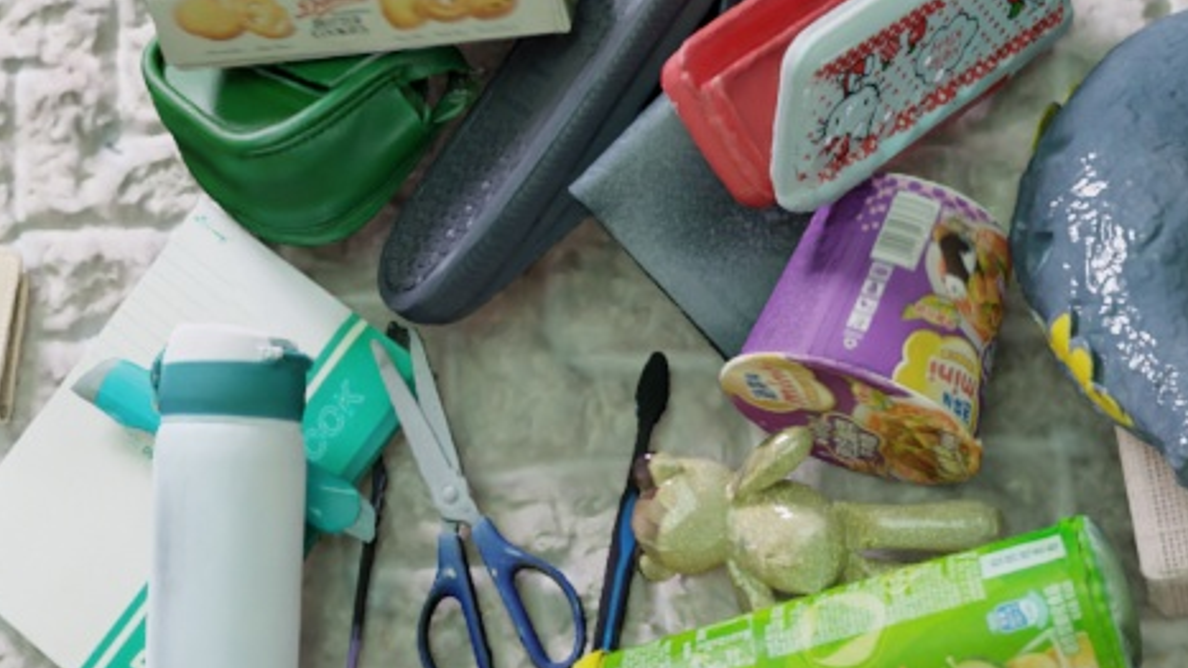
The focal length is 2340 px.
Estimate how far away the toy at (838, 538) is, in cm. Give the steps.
Opposite edges: (643, 574), (994, 508)
Actual size across the view ≈ 15.0 cm
Size in pixels = √((994 - 643)² + (574 - 508)²) = 357 px
Distance = focal length × actual size / size in pixels = 2340 × 15.0 / 357 = 98.3 cm
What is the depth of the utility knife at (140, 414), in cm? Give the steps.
Opposite edges: (85, 369), (376, 531)
Actual size across the view ≈ 14.8 cm
Size in pixels = √((376 - 85)² + (531 - 369)²) = 333 px
Distance = focal length × actual size / size in pixels = 2340 × 14.8 / 333 = 104.0 cm
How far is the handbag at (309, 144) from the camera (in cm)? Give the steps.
Opposite edges: (143, 84), (476, 89)
Actual size across the view ≈ 15.0 cm
Size in pixels = √((476 - 143)² + (89 - 84)²) = 333 px
Distance = focal length × actual size / size in pixels = 2340 × 15.0 / 333 = 105.4 cm
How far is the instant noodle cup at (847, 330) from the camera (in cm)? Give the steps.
Opposite edges: (894, 174), (841, 467)
Actual size across the view ≈ 12.4 cm
Size in pixels = √((894 - 841)² + (467 - 174)²) = 298 px
Distance = focal length × actual size / size in pixels = 2340 × 12.4 / 298 = 97.4 cm
